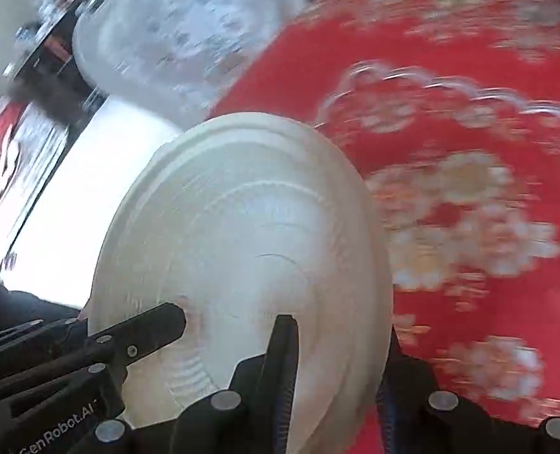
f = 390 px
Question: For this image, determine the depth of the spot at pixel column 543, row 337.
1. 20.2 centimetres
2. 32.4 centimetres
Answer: 1

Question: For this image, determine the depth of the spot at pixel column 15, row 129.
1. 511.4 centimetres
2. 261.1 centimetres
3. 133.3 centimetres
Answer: 2

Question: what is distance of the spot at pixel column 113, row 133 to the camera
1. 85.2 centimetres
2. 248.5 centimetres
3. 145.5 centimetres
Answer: 2

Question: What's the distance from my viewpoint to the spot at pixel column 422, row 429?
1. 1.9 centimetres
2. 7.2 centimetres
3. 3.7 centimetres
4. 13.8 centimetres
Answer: 2

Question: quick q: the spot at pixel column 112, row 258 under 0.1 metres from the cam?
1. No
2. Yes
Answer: 1

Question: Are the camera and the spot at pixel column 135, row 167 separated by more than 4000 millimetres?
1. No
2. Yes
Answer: 1

